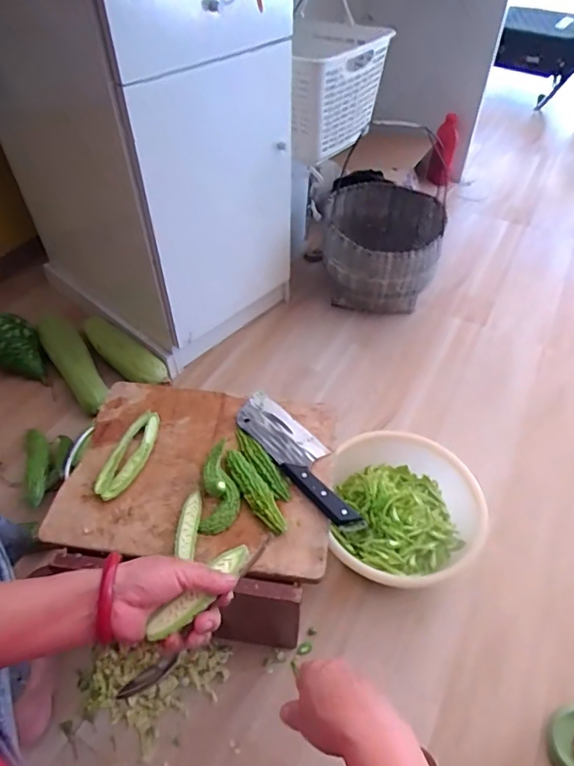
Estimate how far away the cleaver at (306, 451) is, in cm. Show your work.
Edge pixels: (247, 400), (364, 523)
Physical span ≈ 26.1 cm
Apparent span = √((364 - 247)² + (523 - 400)²) = 170 px
Focal length ≈ 490 px
Distance from the camera = focal length · physical span / apparent span = 490 · 26.1 / 170 = 75.2 cm
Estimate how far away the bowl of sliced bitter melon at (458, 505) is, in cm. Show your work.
Edge pixels: (330, 530), (488, 529)
Physical span ≈ 29.2 cm
Apparent span = √((488 - 330)² + (530 - 529)²) = 158 px
Distance from the camera = focal length · physical span / apparent span = 490 · 29.2 / 158 = 90.6 cm
